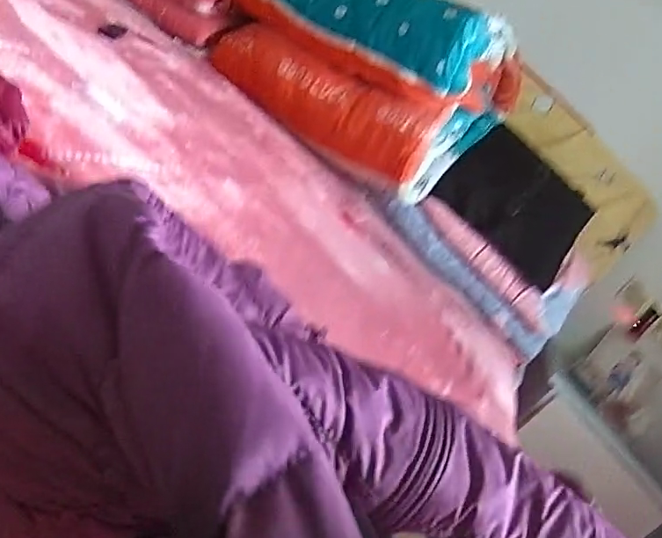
> quick check: the surface at (x=225, y=218) or the surface at (x=533, y=156) closer to cam?
the surface at (x=225, y=218)
> camera to the surface at (x=284, y=70) distance pls
approx. 4.6 feet
> Camera-wise, the surface at (x=332, y=156) or the surface at (x=654, y=188), which is closer?
the surface at (x=332, y=156)
> Checking: how far is the surface at (x=49, y=61) from the surface at (x=332, y=156)?
approx. 2.3 feet
> Check whether the distance from the camera to the surface at (x=49, y=61) exceeds 5.6 feet.
no
> I want to know how far the surface at (x=461, y=263) is from the camera.
approx. 4.7 feet
